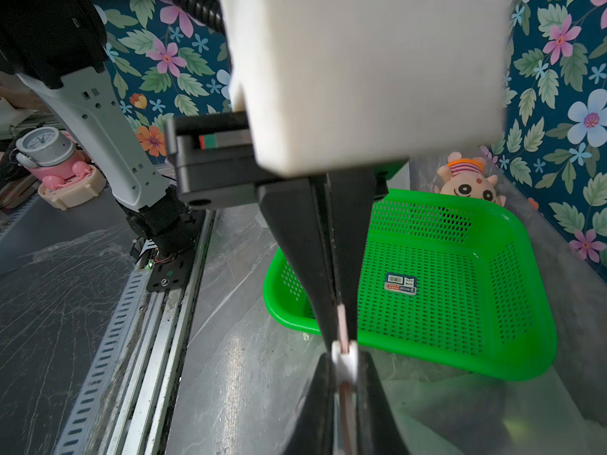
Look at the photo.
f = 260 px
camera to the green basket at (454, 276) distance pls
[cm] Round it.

44 centimeters.

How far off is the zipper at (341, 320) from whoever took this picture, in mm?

92 millimeters.

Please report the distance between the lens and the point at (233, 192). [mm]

93 millimeters.

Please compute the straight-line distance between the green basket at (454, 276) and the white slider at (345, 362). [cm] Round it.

44 centimeters.

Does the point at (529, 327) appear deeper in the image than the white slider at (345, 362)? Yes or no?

Yes.

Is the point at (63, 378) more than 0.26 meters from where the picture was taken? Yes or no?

Yes.

